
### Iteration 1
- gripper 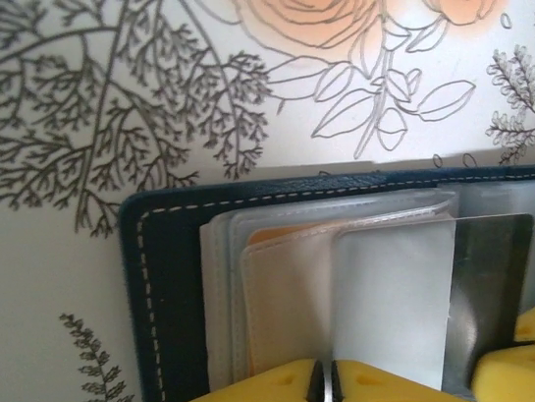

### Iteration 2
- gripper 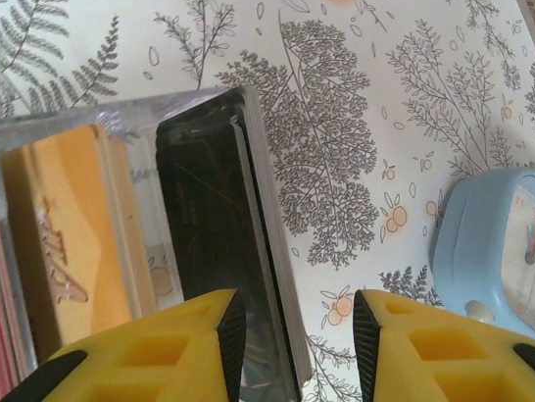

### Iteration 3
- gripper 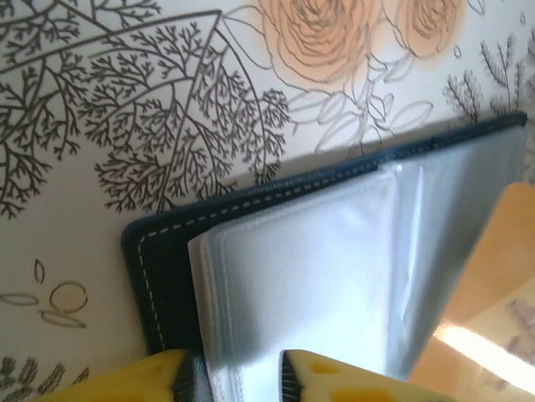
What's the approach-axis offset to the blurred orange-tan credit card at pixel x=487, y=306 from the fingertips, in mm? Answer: 29 mm.
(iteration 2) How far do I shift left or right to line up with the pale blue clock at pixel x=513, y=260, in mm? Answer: Right 119 mm.
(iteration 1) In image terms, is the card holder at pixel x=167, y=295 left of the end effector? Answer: Yes.
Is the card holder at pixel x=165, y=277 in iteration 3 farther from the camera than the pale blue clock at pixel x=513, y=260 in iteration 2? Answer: No.
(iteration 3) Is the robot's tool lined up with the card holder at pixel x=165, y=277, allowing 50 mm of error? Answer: Yes.
